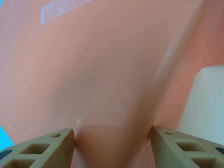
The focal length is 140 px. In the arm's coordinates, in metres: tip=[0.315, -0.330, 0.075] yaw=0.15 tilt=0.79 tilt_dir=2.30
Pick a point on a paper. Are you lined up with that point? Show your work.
Paper: at (112, 70)
Spot straight below the gripper: (111, 132)
Error right in the image ≈ 0.007 m
Error up in the image ≈ 0.040 m
Image right, in the arm's axes = (cos(yaw), sin(yaw)) = (cos(0.15), sin(0.15)) = (0.989, 0.149)
Image up, in the arm's axes = (-sin(yaw), cos(yaw)) = (-0.149, 0.989)
Move = error right · image right + error up · image up = 0.007 · (0.989, 0.149) + 0.040 · (-0.149, 0.989) = (0.001, 0.041) m
Target = tip + move = (0.315, -0.330) + (0.001, 0.041) = (0.316, -0.289) m
Length of the move = √(0.001² + 0.041²) = 0.041 m
Lined up (within 0.02 m)? 0.041 ≥ 0.02, so no
